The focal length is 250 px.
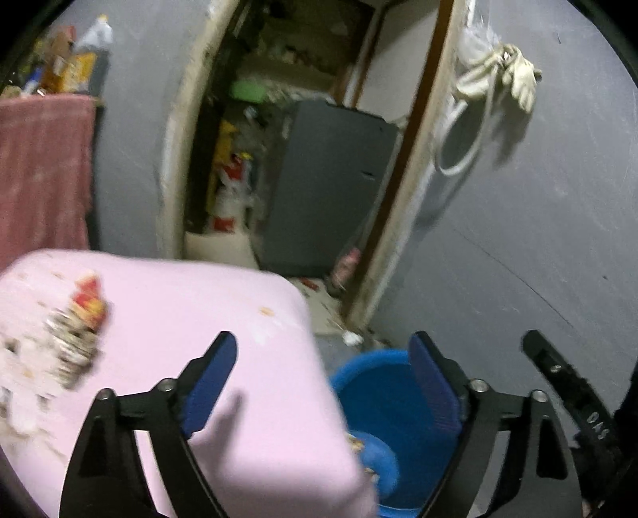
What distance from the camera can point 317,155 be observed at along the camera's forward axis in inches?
36.57

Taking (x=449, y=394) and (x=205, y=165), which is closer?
(x=449, y=394)

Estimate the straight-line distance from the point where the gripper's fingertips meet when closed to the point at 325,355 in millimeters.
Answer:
794

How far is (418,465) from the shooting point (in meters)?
0.345

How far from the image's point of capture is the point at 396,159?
78.4cm

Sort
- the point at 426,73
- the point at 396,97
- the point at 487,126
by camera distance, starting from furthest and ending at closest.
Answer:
the point at 396,97
the point at 426,73
the point at 487,126

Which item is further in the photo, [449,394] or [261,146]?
[261,146]

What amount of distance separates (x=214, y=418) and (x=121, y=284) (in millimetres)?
191

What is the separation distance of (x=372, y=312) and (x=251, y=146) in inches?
48.78

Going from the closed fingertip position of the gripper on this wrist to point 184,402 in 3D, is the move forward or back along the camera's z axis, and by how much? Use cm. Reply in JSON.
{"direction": "back", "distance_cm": 6.9}

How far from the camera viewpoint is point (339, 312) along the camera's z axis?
1098 millimetres

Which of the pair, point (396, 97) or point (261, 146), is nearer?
point (396, 97)

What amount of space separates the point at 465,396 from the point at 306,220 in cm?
105.6

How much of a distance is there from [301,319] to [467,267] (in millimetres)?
616

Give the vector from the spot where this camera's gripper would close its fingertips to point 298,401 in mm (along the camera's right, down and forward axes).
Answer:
(-16, 67, 37)

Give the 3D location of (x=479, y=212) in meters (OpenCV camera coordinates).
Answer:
(0.481, -0.169, 0.616)

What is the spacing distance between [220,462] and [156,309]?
0.530 ft

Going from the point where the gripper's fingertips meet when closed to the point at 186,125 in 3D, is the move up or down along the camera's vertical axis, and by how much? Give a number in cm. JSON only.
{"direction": "up", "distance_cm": 38.5}

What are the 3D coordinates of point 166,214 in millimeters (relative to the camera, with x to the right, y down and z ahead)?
(-410, -145, 548)

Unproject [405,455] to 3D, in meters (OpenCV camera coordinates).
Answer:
(0.183, 0.403, 0.391)

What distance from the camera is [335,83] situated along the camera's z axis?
1483mm

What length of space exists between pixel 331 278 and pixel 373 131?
0.748m

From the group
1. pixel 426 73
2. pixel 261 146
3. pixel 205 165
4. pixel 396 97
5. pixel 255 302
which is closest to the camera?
pixel 255 302

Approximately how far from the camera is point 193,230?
1375 millimetres

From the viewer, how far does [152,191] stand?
1.627ft

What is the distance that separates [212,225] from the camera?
4.781 ft

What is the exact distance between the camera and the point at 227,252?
1309mm
